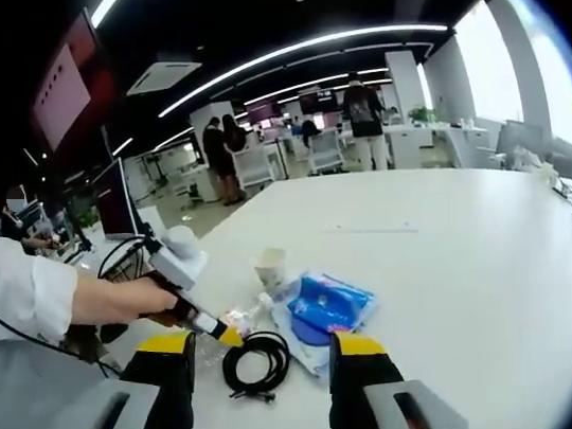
Is the cup slimmer than 0.034 m? (yes/no)
no
to bring the thin white strip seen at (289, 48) to the cup, closer to camera or farther from camera?
closer
Direction in the image for moving the cup to the thin white strip? Answer up or down.
up
